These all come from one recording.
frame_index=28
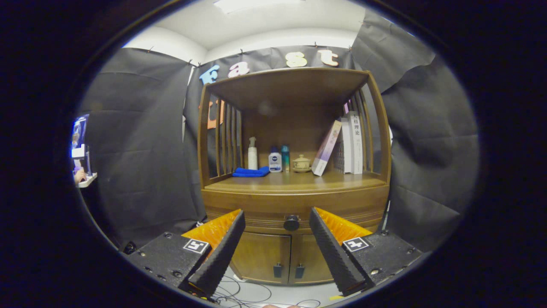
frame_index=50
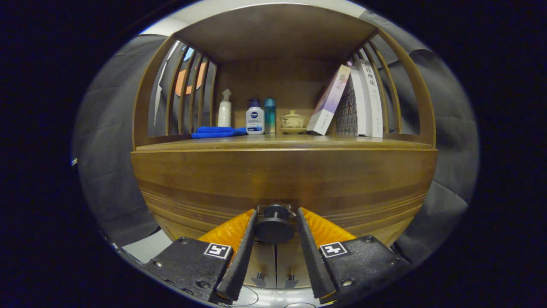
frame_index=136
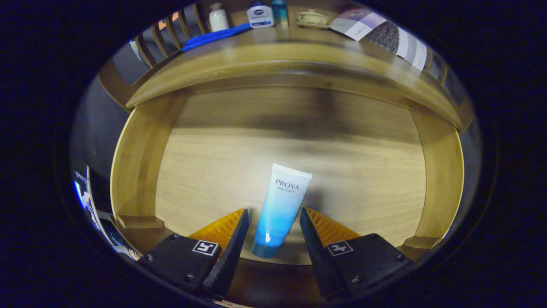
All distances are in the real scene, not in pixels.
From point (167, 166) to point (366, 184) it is 33.2 centimeters.
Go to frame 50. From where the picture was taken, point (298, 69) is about 43.0 centimeters away.
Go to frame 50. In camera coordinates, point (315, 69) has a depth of 42.1 centimeters.
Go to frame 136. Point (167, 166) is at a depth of 20.5 centimeters.
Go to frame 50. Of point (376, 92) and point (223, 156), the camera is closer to point (223, 156).
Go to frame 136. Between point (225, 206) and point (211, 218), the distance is 3.6 centimeters.
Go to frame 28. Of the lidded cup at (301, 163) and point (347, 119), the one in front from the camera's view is point (347, 119).
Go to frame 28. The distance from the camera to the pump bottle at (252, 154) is 70.0 centimeters.
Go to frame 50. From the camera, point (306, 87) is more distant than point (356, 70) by 19.8 centimeters.
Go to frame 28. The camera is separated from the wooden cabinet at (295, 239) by 33.8 centimeters.
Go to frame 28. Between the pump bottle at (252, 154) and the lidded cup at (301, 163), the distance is 25.2 centimeters.
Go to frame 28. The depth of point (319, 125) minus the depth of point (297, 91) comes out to 15.4 centimeters.
